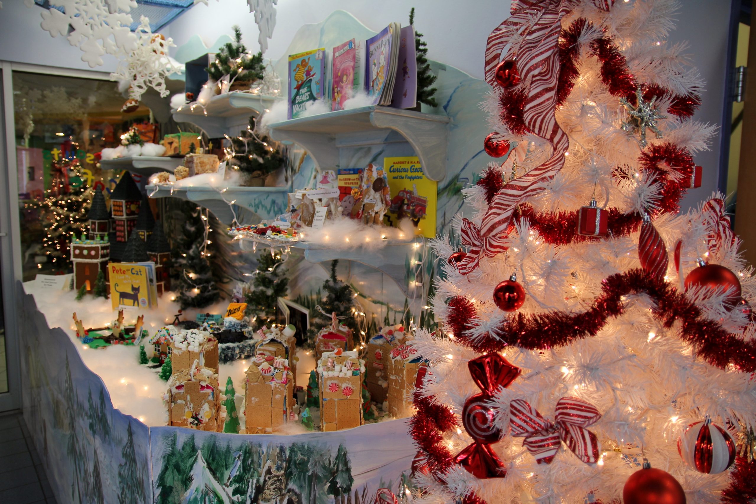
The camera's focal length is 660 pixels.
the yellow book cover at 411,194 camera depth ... 1.96 meters
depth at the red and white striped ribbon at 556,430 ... 1.12 meters
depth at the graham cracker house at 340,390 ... 1.69 meters
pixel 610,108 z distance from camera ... 1.21 meters
